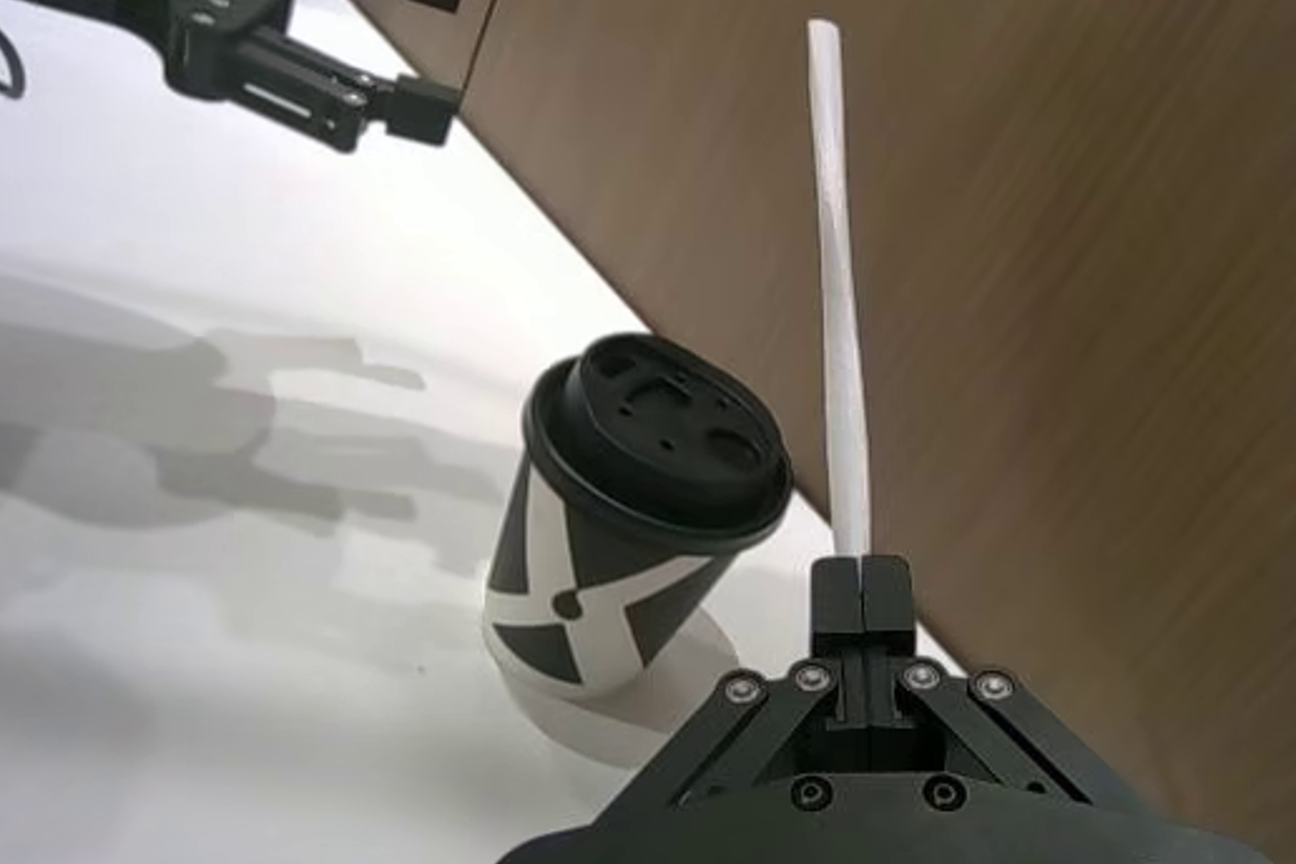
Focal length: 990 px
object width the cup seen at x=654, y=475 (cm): 7.7
